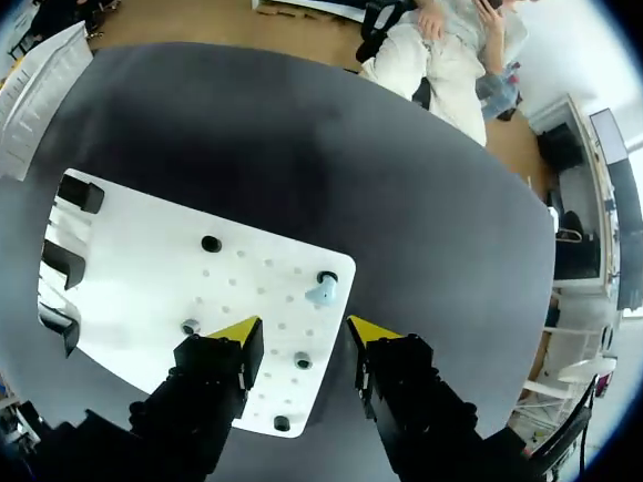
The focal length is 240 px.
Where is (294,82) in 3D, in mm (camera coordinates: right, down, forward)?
(-24, -149, 183)

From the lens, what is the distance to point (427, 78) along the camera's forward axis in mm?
622

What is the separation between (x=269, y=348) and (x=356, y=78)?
259mm

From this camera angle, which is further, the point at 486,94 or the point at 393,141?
the point at 486,94

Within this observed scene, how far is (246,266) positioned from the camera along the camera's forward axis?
0.15 metres

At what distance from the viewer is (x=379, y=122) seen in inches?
7.67

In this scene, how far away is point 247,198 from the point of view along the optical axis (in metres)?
0.16

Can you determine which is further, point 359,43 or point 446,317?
point 359,43

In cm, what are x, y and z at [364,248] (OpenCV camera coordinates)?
(3.2, 0.6, 17.6)

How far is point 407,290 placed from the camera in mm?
180

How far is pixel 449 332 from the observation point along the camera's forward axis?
186 mm

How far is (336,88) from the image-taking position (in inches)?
7.52

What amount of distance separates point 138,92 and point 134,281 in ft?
0.64

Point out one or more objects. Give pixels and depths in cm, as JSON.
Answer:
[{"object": "black peg", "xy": [326, 277], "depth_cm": 15.4}]

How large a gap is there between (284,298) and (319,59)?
4.662ft

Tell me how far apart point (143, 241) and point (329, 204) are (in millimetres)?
145

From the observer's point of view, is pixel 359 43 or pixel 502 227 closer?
pixel 502 227

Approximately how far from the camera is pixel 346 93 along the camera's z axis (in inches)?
7.57
